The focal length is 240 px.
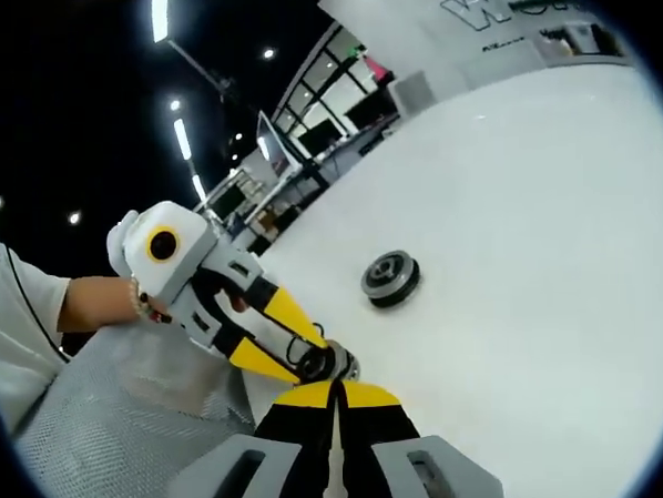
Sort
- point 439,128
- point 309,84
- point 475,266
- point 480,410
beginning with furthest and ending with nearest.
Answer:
point 309,84, point 439,128, point 475,266, point 480,410

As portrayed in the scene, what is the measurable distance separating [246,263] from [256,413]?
0.126 meters

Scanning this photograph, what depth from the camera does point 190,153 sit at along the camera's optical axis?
290.6 centimetres

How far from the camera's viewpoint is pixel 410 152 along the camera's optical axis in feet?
1.438

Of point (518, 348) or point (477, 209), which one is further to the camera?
point (477, 209)

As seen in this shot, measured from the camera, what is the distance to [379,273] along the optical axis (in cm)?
16.2

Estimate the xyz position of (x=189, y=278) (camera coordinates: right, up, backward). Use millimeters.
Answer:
(-107, -21, -151)

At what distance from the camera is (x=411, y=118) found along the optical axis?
4.696ft

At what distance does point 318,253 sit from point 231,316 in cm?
22.4

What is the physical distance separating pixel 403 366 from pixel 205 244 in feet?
0.513

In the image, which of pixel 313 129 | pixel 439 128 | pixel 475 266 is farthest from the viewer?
pixel 313 129

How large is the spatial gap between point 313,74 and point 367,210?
161.47 inches

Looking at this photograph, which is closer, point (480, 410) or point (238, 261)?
point (480, 410)

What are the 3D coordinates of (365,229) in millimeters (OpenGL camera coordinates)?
(42, 25, -290)

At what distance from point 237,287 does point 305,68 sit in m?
4.097

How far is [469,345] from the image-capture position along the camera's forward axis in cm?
9.4

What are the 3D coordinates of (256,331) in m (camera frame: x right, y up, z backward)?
(-0.096, -0.104, -0.276)

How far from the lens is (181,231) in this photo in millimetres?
143

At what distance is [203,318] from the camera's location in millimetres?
145

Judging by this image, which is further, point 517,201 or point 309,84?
point 309,84

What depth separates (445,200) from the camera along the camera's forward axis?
0.213 metres

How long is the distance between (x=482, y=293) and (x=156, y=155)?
388.5 cm

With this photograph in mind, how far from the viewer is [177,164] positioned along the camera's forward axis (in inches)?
128.01
